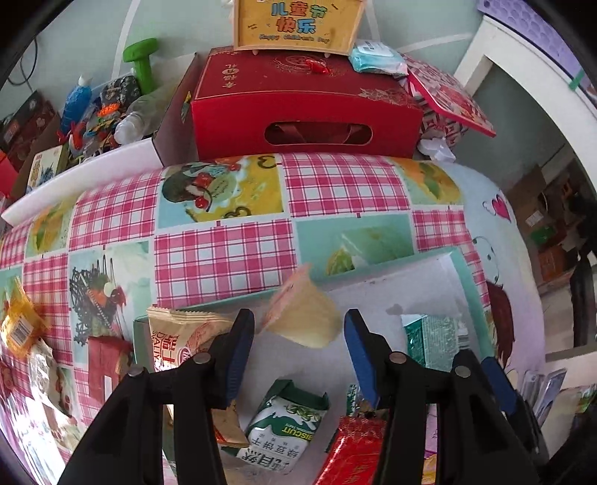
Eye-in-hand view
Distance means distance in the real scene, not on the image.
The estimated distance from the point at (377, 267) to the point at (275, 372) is 0.113 meters.
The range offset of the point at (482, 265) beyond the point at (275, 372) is 0.050 meters.
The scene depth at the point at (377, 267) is 0.174 meters.
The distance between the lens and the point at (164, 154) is 0.219 meters.
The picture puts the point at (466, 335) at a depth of 0.150 meters.
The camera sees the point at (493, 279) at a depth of 0.203 meters.
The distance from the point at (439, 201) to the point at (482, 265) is 0.094 meters.
